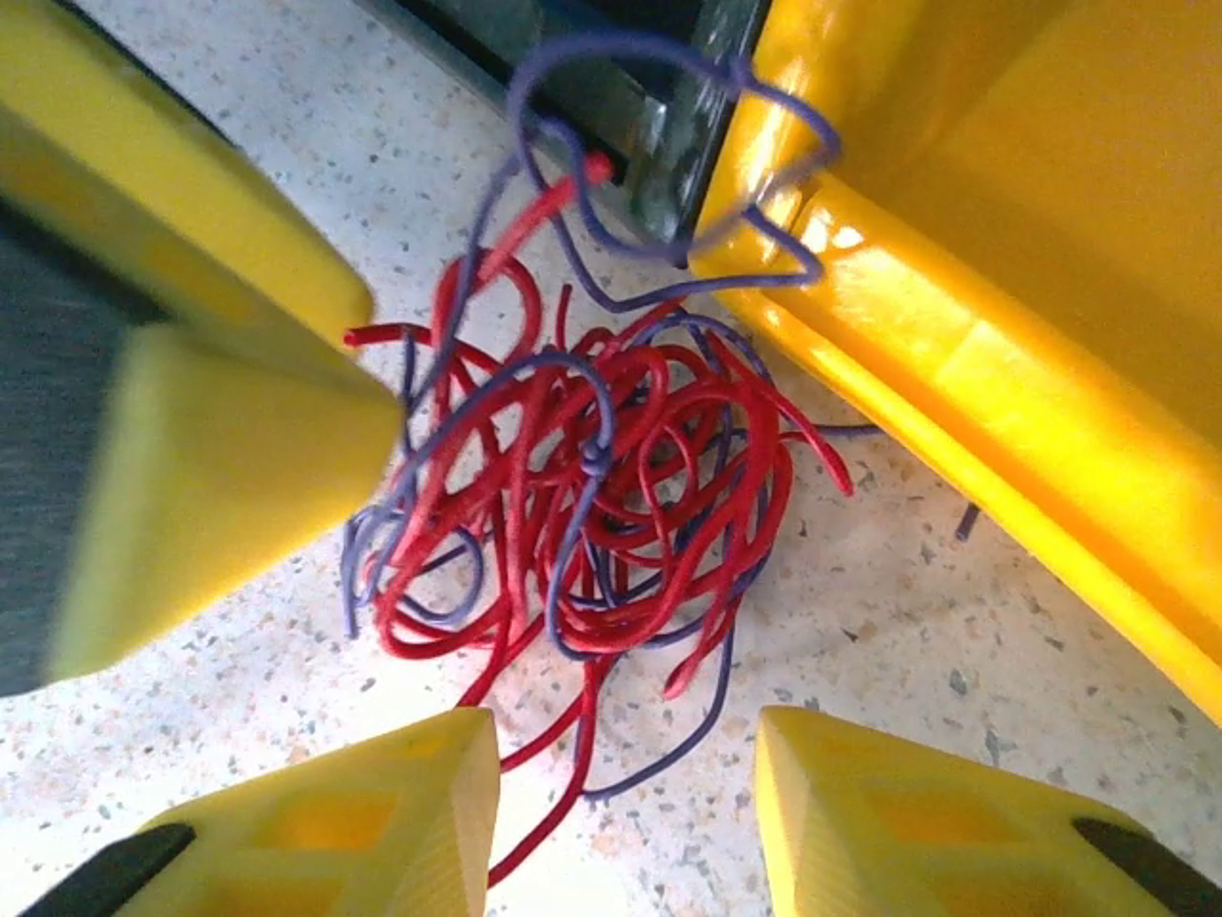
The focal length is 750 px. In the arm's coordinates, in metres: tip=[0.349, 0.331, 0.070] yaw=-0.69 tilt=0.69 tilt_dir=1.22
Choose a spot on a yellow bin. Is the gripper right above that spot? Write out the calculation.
Yellow bin: at (1012, 224)
Spot straight below the gripper: (701, 693)
Error right in the picture ≈ 0.063 m
Error up in the picture ≈ 0.086 m
Picture right, in the arm's axes = (cos(yaw), sin(yaw)) = (cos(-0.69), sin(-0.69)) = (0.771, -0.637)
Picture up, in the arm's axes = (-sin(yaw), cos(yaw)) = (0.637, 0.771)
Move = error right × picture right + error up × picture up = 0.063 × (0.771, -0.637) + 0.086 × (0.637, 0.771) = (0.103, 0.026) m
Goal = tip + move = (0.349, 0.331) + (0.103, 0.026) = (0.452, 0.357) m
Distance to move = √(0.103² + 0.026²) = 0.106 m
Lined up (within 0.02 m)? 0.106 ≥ 0.02, so no
